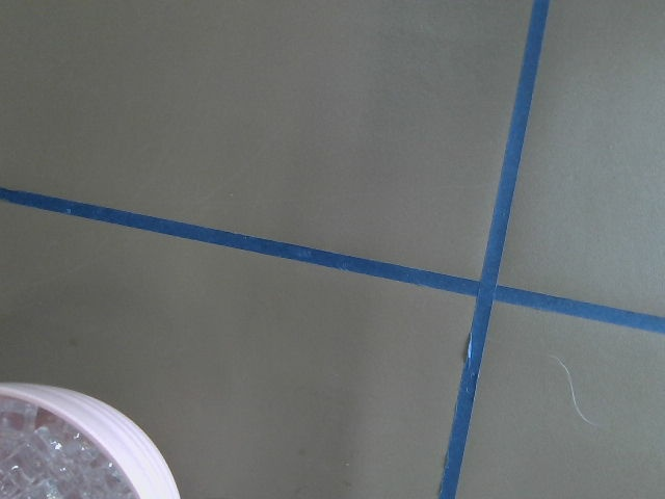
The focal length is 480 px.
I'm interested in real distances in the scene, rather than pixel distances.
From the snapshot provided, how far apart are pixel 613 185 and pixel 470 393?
0.16 meters

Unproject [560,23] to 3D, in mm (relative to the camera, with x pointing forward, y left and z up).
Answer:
(314, -149, 147)

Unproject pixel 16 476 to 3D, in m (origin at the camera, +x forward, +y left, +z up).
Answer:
(0.281, 0.187, -0.135)

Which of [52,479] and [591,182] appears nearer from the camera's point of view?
[52,479]

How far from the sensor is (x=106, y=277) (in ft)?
1.08

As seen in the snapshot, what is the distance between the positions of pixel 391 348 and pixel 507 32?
0.727ft

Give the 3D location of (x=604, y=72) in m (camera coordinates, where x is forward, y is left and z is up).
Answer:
(0.310, -0.175, 0.114)

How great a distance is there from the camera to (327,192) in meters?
0.32

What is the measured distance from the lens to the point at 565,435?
30.0cm

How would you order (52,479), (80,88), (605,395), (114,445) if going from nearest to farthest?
(114,445), (52,479), (605,395), (80,88)

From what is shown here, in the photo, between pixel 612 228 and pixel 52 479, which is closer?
pixel 52 479

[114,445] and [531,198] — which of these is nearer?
[114,445]

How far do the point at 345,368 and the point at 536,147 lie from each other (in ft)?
0.62

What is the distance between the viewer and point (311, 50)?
0.33 metres

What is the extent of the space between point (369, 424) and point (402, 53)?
9.67 inches

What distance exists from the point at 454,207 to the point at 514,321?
0.271ft

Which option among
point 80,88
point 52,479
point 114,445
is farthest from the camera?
point 80,88

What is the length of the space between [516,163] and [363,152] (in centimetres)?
10.0

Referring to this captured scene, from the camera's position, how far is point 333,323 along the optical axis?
0.32 m

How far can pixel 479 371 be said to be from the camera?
307mm

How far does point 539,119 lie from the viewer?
1.024 feet

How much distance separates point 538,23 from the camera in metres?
0.32

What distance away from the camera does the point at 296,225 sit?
0.32 meters
